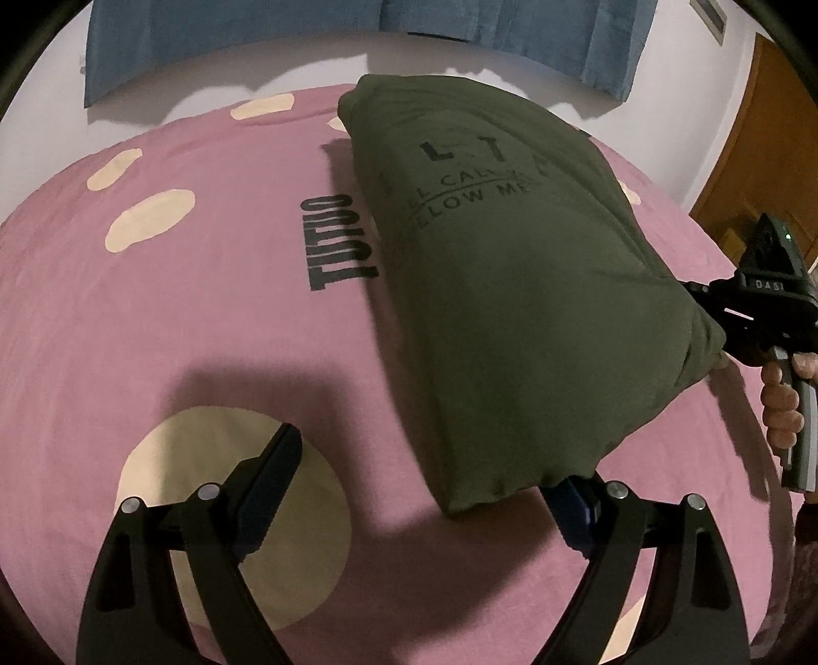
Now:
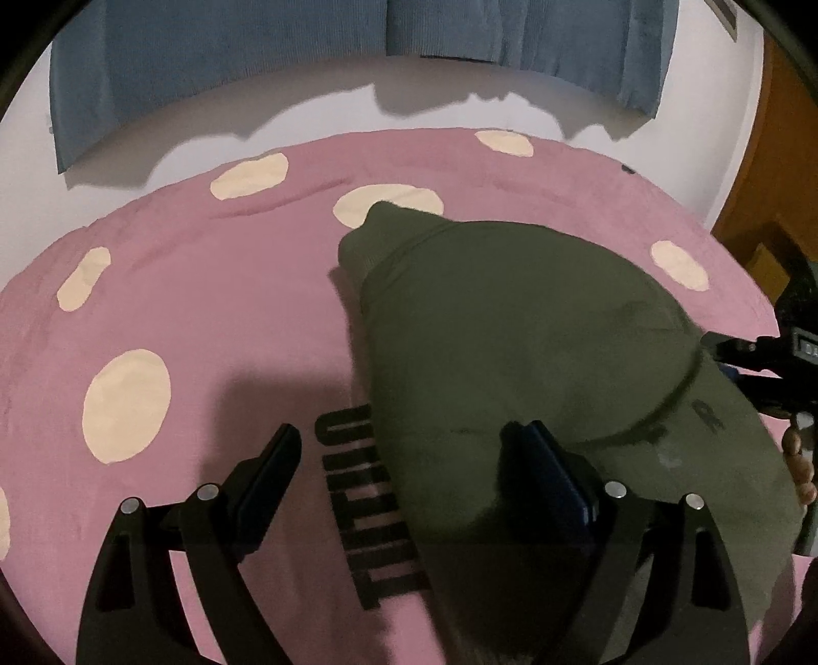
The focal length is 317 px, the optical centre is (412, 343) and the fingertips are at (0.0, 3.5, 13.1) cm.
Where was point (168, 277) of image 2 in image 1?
[197, 157]
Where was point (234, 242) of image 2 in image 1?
[252, 138]
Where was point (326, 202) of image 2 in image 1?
[325, 120]
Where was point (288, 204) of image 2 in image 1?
[295, 121]
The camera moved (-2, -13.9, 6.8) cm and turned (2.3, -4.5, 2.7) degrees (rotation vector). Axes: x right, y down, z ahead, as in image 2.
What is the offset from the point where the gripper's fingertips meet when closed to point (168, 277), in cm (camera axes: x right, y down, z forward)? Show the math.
Same point in image 1: (197, 157)
Lens distortion: too large to triangulate
Estimated depth ~ 22.1 cm
Right of the camera ~ -22.3 cm
Down from the camera ~ -6.0 cm
Offset = (right, down, depth) - fingertips = (-22.3, -6.0, 22.1) - (0.0, 3.5, 13.1) = (-22.3, -9.5, 9.0) cm
Between the fingers? no
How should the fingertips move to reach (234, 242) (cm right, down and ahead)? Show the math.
Same point in image 1: (252, 138)
Lens distortion: too large to triangulate
Estimated depth ~ 24.8 cm
Right of the camera ~ -16.3 cm
Down from the camera ~ -9.3 cm
Offset = (right, down, depth) - fingertips = (-16.3, -9.3, 24.8) - (0.0, 3.5, 13.1) = (-16.3, -12.8, 11.7) cm
Between the fingers? no
